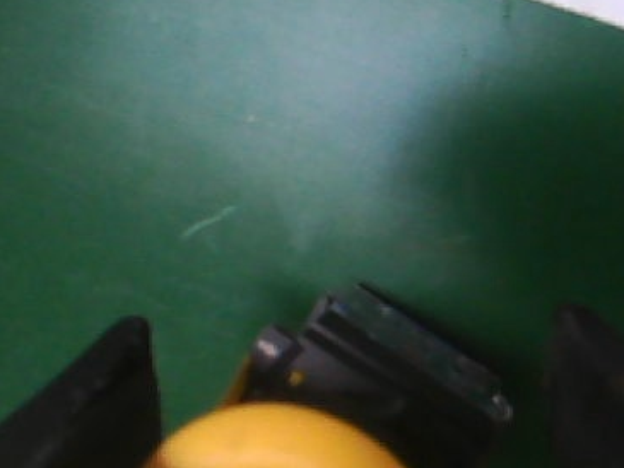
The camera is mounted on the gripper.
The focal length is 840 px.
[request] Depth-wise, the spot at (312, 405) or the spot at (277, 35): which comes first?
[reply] For the spot at (312, 405) versus the spot at (277, 35), closer to the camera is the spot at (312, 405).
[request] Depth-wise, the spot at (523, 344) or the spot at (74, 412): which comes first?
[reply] For the spot at (523, 344) versus the spot at (74, 412), closer to the camera is the spot at (74, 412).
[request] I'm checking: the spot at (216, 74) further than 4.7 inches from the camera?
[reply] Yes.
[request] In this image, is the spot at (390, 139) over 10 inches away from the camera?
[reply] No.
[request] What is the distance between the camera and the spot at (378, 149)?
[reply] The depth at the spot at (378, 149) is 6.2 inches.
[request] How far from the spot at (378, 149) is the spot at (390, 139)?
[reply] The direct distance between the spot at (390, 139) and the spot at (378, 149) works out to 0.1 inches.
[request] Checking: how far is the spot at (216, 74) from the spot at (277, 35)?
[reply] A string stretched from the spot at (216, 74) to the spot at (277, 35) would measure 0.6 inches.
